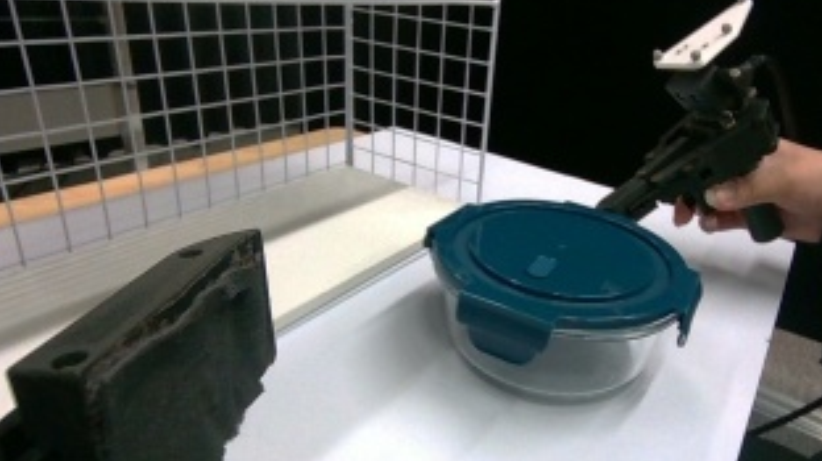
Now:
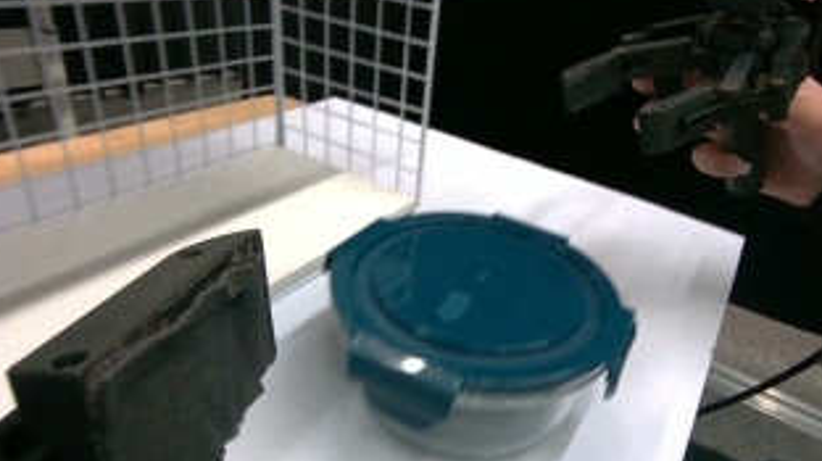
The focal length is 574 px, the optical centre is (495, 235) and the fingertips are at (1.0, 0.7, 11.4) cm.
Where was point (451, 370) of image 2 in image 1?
[547, 309]
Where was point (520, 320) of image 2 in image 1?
[599, 276]
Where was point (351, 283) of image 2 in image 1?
[453, 249]
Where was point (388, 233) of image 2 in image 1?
[479, 214]
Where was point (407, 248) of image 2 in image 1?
[496, 225]
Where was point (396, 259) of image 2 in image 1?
[488, 232]
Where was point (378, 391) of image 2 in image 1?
[481, 334]
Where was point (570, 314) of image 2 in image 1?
[642, 273]
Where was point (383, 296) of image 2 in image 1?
[480, 258]
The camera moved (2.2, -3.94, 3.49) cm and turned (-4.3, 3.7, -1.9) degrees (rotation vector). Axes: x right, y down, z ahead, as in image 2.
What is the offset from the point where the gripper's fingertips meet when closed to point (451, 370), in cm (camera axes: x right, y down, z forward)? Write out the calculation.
In image 1: (547, 309)
Lens distortion: small
With the camera's turn undone = (547, 309) rotated by (4.3, -3.7, 1.9) degrees = (508, 266)
Disparity in y = 266 - 370 = -104 px
Pixels from centre = 266 - 235 = 31 px
Depth = (focal length · move down - pixels from centre · move ahead) / disparity = (574 · (-3.94) - 31 · 3.49) / (-104) = (-2261.56 - 108.19) / (-104) = -2369.75 / (-104) = 22.8 cm
Right of the camera = (x - centre x) · depth / focal length = (451 - 495) · 22.8 / 574 = -1.7 cm
Down from the camera = (y - centre y) · depth / focal length = (370 - 235) · 22.8 / 574 = 5.4 cm
From the fingertips = (right, down, depth) - fingertips = (-1.7, 5.4, 22.8) - (1.0, 0.7, 11.4) = (-2.7, 4.7, 11.4) cm
Between the fingers? no
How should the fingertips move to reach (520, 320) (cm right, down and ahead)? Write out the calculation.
In image 1: (599, 276)
Lens distortion: small
With the camera's turn undone = (599, 276) rotated by (4.3, -3.7, 1.9) degrees = (560, 235)
Disparity in y = 235 - 320 = -85 px
Pixels from centre = 235 - 235 = 0 px
Depth = (focal length · move down - pixels from centre · move ahead) / disparity = (574 · (-3.94) - 0 · 3.49) / (-85) = (-2261.56 - 0) / (-85) = -2261.56 / (-85) = 26.6 cm
Right of the camera = (x - centre x) · depth / focal length = (520 - 495) · 26.6 / 574 = 1.2 cm
Down from the camera = (y - centre y) · depth / focal length = (320 - 235) · 26.6 / 574 = 3.9 cm
From the fingertips = (right, down, depth) - fingertips = (1.2, 3.9, 26.6) - (1.0, 0.7, 11.4) = (0.2, 3.2, 15.2) cm
Between the fingers? no
